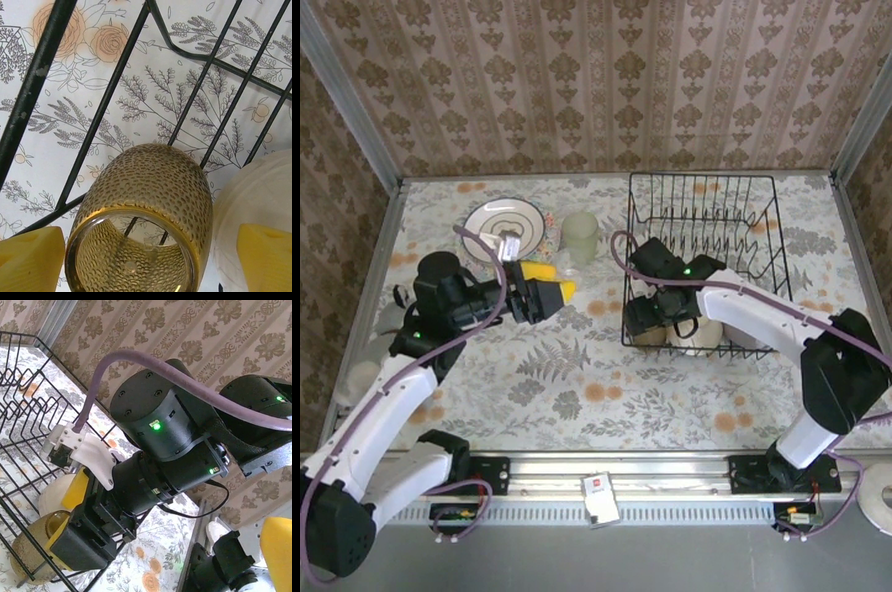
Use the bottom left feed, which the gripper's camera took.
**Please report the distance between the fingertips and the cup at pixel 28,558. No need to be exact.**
27 cm

